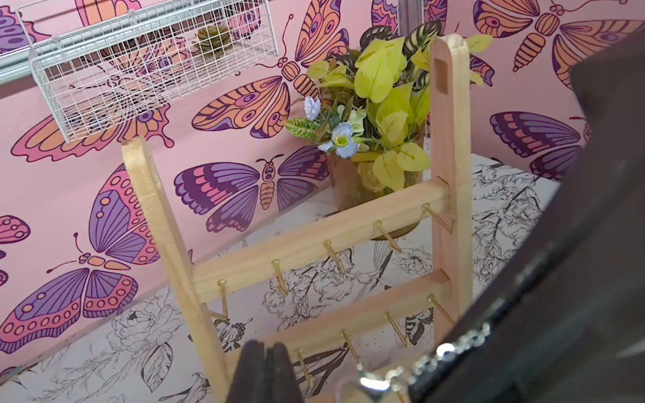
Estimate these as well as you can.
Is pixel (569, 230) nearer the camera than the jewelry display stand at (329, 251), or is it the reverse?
pixel (569, 230)

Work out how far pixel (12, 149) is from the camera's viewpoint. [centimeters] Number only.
45.7

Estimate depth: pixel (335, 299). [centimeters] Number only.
58.7

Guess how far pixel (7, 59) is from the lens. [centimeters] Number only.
38.6

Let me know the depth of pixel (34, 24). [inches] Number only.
16.6

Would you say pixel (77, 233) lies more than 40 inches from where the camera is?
no

